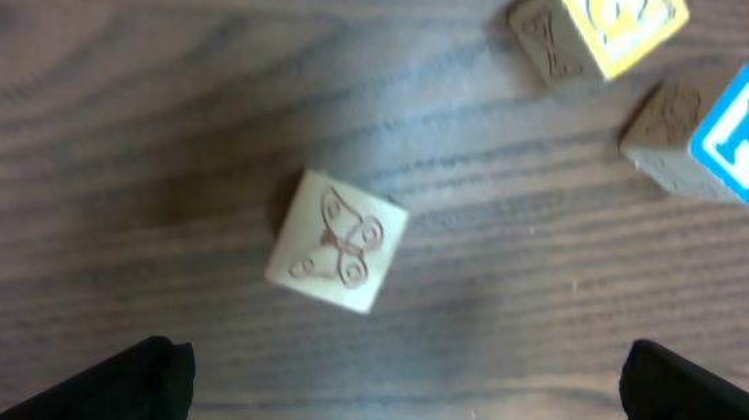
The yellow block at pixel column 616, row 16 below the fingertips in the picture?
No.
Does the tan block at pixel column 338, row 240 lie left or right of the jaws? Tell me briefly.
Easy: left.
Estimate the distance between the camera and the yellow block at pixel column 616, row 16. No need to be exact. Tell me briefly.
About 115 millimetres.
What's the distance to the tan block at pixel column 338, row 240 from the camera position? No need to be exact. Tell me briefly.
Around 112 millimetres.
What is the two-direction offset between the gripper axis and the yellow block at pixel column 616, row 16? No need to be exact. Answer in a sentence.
Move the gripper 61 millimetres right and 68 millimetres up.
